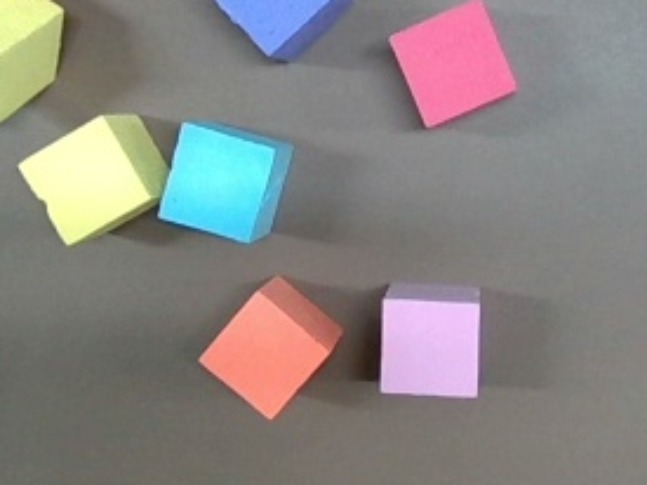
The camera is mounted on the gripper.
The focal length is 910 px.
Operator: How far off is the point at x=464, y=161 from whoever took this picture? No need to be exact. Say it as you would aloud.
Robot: sixty centimetres
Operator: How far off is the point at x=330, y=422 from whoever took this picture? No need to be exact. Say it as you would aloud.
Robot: sixty-four centimetres
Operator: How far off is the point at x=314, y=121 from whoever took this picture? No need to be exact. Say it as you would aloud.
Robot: sixty-one centimetres
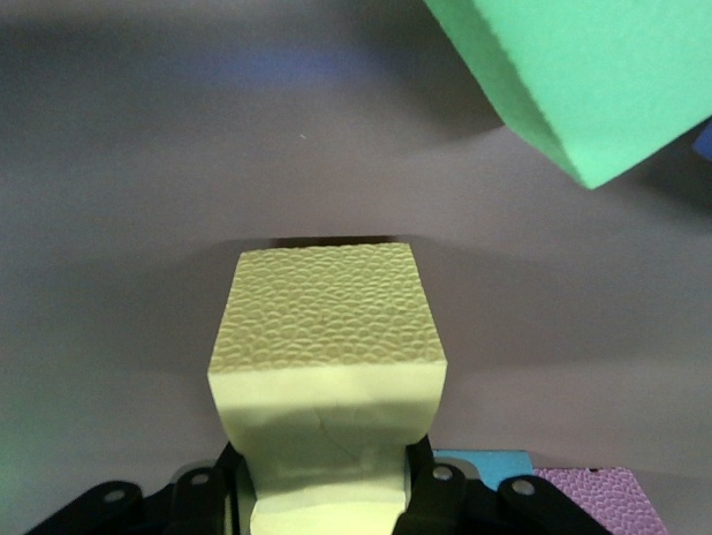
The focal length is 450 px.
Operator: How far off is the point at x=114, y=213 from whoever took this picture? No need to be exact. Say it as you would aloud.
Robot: sixteen centimetres
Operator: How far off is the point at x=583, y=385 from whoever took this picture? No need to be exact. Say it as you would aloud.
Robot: twenty-one centimetres
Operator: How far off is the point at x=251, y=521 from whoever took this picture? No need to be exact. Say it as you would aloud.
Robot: fourteen centimetres
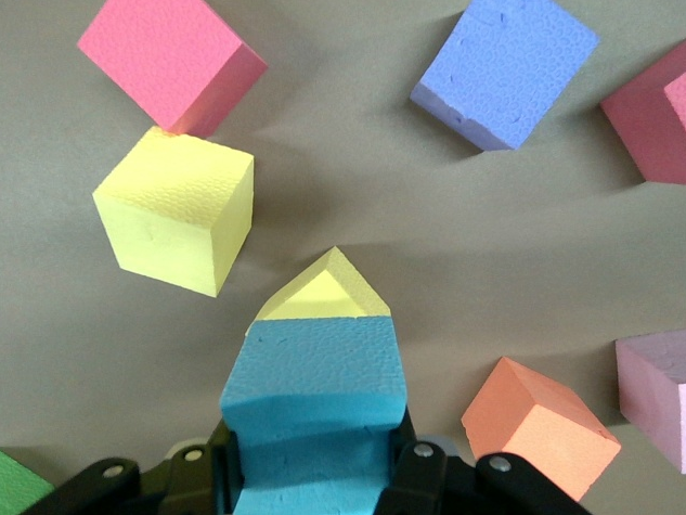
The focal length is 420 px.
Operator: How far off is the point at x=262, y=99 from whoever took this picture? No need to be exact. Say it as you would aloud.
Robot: twenty-six centimetres
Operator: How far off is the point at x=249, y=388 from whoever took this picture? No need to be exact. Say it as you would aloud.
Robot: thirteen centimetres
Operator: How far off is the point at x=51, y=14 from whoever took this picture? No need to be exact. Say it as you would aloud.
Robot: twenty-six centimetres
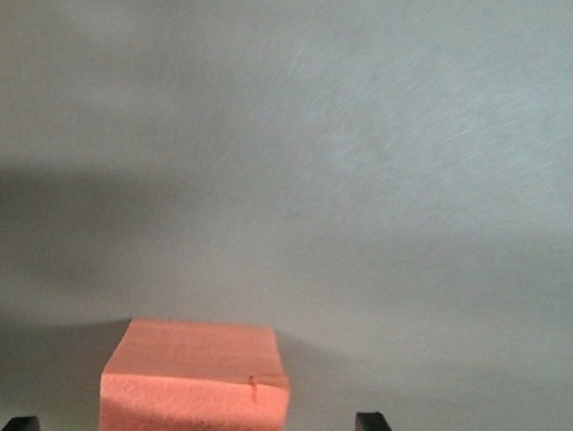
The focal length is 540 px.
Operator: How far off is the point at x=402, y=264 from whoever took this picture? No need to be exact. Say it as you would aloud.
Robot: twenty-three centimetres
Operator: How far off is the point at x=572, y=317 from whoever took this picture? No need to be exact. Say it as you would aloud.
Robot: twenty-four centimetres
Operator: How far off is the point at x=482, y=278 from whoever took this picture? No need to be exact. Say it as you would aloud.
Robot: twenty-four centimetres
